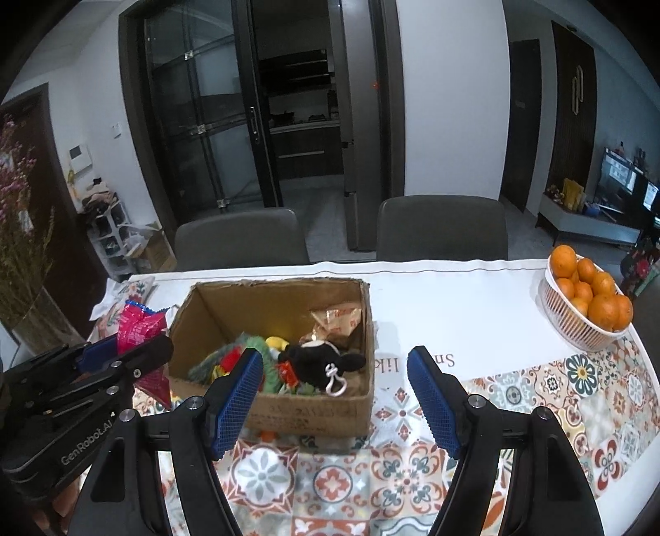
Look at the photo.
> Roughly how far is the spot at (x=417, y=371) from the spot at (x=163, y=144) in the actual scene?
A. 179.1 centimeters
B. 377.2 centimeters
A
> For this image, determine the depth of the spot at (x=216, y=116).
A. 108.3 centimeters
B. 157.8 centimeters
A
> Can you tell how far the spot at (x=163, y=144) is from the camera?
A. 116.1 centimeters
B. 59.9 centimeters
A
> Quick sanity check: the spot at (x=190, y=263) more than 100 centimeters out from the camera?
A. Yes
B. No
B
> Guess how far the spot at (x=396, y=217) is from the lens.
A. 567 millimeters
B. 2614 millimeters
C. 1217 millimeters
A
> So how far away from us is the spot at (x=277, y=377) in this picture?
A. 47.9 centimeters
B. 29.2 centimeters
B
